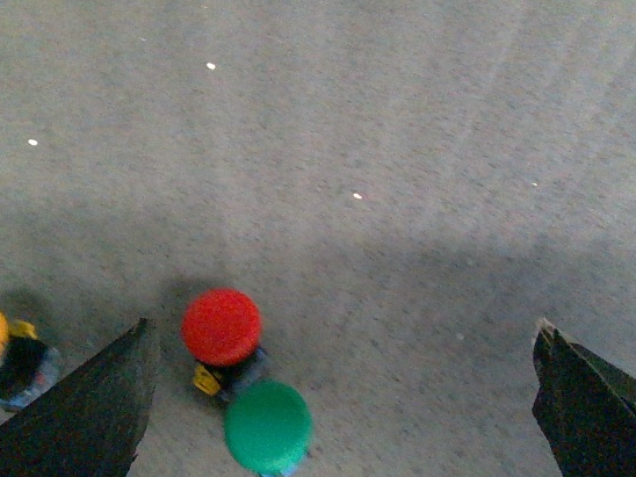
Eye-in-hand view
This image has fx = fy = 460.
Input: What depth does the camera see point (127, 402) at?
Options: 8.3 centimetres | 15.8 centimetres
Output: 8.3 centimetres
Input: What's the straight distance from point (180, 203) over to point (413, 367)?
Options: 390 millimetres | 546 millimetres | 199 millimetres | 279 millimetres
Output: 199 millimetres
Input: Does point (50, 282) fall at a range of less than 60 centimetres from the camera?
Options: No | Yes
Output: Yes
